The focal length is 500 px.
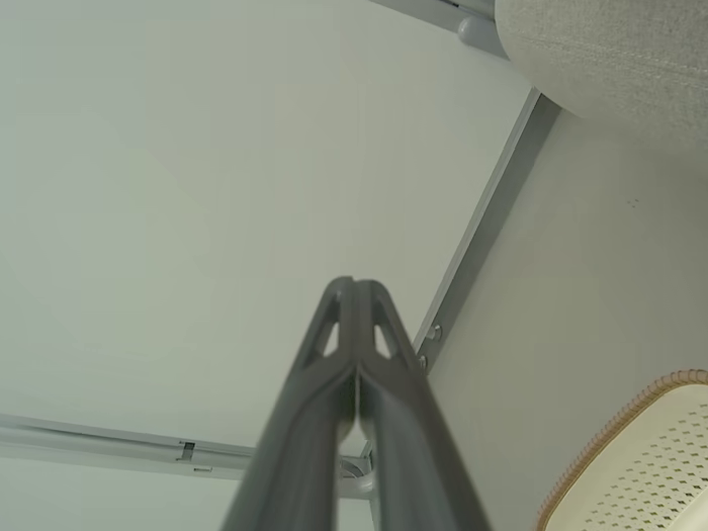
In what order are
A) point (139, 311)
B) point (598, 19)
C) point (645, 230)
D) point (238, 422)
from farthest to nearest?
1. point (238, 422)
2. point (139, 311)
3. point (645, 230)
4. point (598, 19)

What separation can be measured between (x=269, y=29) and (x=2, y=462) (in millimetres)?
899

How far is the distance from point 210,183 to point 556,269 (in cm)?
57.9

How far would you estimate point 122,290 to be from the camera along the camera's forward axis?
2.958 feet

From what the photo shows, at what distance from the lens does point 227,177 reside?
0.83 metres

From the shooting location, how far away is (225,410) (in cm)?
107.2

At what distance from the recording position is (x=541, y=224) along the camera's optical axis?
842mm

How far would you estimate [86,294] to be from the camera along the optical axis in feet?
2.94

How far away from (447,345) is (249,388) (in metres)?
0.43

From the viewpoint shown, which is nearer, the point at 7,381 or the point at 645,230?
the point at 645,230

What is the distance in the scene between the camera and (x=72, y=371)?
3.188 feet

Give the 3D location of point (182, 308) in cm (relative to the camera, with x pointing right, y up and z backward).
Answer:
(-32.7, -8.4, -93.8)

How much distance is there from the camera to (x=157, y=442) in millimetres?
1070

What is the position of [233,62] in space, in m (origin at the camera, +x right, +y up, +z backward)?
(-0.185, 0.311, -0.744)

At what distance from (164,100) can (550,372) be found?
2.372ft

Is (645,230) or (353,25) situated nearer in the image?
(645,230)

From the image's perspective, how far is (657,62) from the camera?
10.00 inches

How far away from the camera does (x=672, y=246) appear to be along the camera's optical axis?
1.968ft

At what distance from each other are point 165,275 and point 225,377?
0.866 ft

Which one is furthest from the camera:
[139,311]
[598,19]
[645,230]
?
[139,311]

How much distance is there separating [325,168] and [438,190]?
209 millimetres

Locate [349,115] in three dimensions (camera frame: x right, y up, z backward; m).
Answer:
(-0.008, 0.245, -0.806)

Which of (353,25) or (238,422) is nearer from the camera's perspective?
(353,25)
